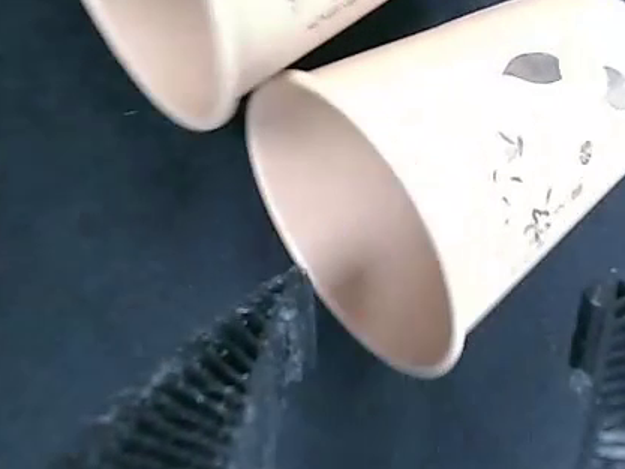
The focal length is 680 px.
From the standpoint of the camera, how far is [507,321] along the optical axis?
0.24m

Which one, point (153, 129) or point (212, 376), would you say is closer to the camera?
point (212, 376)

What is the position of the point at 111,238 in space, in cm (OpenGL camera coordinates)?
(-5.0, -0.1, -17.5)

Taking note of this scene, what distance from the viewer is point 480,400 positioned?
239mm

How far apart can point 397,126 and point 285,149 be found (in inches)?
2.25

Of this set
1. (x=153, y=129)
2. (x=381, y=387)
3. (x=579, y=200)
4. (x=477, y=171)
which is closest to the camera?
(x=477, y=171)

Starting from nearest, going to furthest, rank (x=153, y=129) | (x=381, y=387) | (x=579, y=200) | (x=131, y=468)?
1. (x=131, y=468)
2. (x=579, y=200)
3. (x=153, y=129)
4. (x=381, y=387)

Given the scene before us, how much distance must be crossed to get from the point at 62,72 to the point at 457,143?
0.10 meters

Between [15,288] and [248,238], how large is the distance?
5.8cm

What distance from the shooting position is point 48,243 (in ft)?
0.56

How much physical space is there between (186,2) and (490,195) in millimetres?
84

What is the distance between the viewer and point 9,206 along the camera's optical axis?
16.4 centimetres

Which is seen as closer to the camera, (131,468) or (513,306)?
(131,468)

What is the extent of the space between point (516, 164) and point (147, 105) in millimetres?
91

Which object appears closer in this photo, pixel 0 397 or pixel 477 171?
pixel 477 171

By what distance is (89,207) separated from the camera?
17.1cm

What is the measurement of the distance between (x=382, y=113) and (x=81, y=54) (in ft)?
0.27

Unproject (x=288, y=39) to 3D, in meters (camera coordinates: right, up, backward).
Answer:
(-0.004, 0.035, -0.122)

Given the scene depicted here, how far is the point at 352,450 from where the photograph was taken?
8.68 inches

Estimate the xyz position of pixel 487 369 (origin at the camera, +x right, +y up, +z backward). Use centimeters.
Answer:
(6.1, -4.7, -23.7)

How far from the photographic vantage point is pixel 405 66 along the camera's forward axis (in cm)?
13.0

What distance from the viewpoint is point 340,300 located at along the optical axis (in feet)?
0.57

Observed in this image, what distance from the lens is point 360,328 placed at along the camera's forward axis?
168mm
